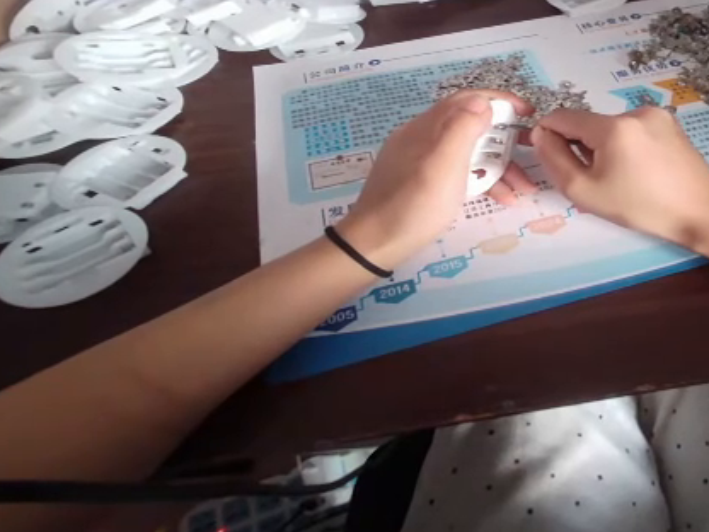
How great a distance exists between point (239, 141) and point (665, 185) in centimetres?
28.0

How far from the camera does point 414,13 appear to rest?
0.423 m

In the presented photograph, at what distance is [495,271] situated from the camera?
0.294m

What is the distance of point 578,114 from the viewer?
0.241 m

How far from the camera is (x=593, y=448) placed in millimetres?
421

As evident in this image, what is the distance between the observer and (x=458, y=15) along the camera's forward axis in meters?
0.423

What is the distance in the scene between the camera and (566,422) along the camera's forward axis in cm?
42.9

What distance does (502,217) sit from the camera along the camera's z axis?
1.007 feet

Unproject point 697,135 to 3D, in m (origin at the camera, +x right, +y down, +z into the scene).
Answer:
(0.201, -0.096, 0.286)

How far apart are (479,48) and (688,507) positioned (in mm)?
463

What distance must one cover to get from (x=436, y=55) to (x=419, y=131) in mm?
172

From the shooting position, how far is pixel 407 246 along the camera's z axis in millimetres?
273

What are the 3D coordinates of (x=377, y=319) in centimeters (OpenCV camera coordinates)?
(1.3, 3.5, 30.8)

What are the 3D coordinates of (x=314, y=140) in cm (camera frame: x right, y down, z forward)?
(-2.9, -10.3, 37.3)

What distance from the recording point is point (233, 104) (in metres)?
0.416

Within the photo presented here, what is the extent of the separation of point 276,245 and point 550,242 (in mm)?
150

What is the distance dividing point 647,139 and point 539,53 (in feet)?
0.618
